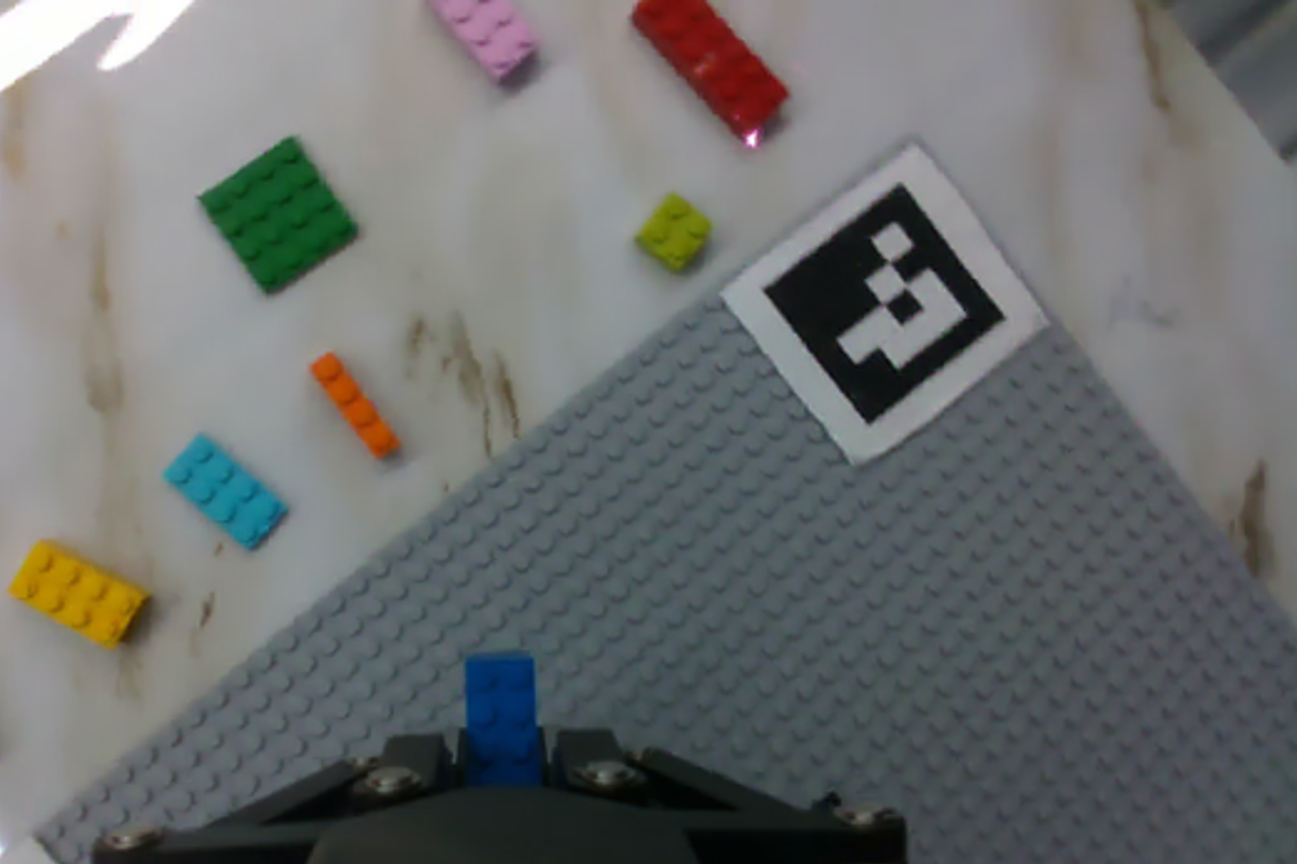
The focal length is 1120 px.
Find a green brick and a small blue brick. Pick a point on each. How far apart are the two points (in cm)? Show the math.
Green brick: pixel (272, 207), depth ≈ 31.0 cm
Small blue brick: pixel (232, 499), depth ≈ 31.0 cm
Gap in the image plane ≈ 8.1 cm
Depth gap = 31.0 − 31.0 = 0.0 cm
Distance = √(gap in the image plane² + depth gap²) = √(8.1² + 0.0²) = 8.1 cm
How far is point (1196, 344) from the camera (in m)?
0.330
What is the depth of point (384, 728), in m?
0.313
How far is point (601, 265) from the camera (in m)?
0.319
